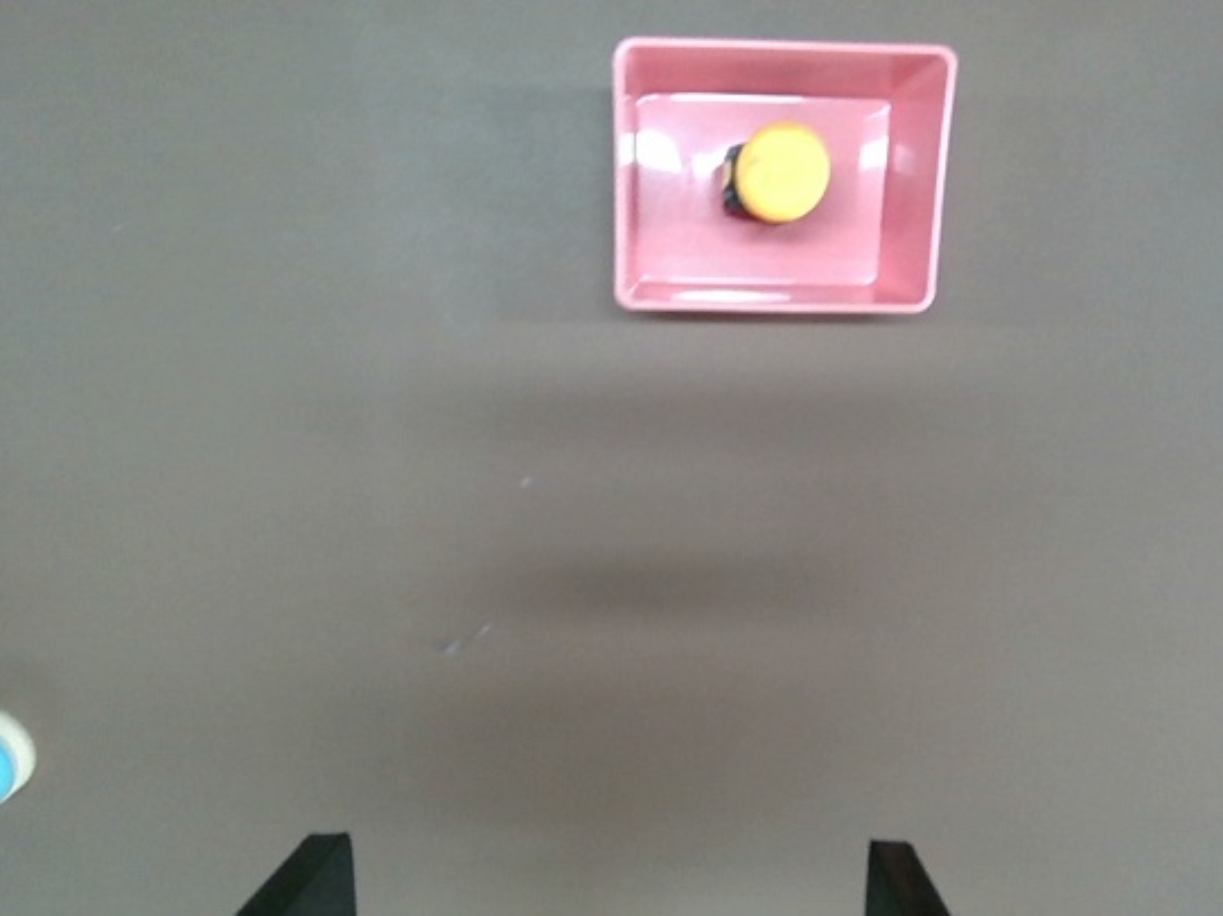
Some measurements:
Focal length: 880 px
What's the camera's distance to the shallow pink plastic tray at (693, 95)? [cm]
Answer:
About 42.4 cm
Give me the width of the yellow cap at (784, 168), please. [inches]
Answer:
About 1.6 in
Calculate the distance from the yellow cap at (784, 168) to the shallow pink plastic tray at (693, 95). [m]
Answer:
About 0.092 m
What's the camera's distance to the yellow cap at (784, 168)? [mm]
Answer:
About 366 mm
